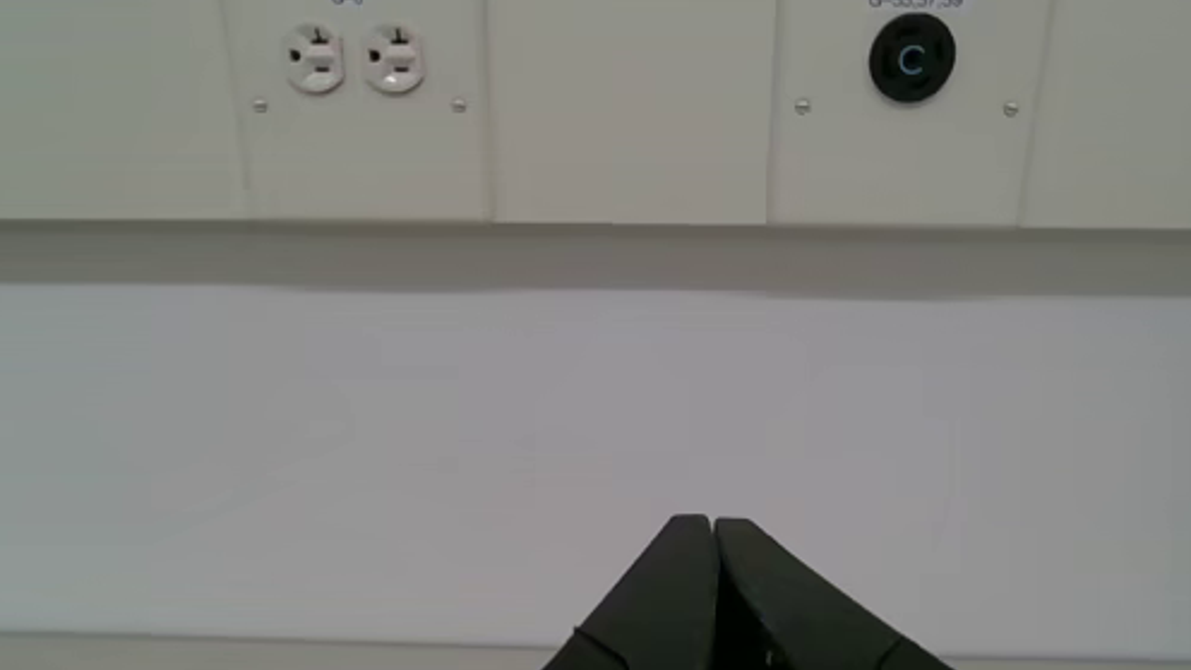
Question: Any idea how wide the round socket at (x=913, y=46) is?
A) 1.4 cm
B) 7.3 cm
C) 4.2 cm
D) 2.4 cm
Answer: C)

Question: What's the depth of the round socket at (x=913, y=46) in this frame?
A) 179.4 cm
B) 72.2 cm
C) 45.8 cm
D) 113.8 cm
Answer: C)

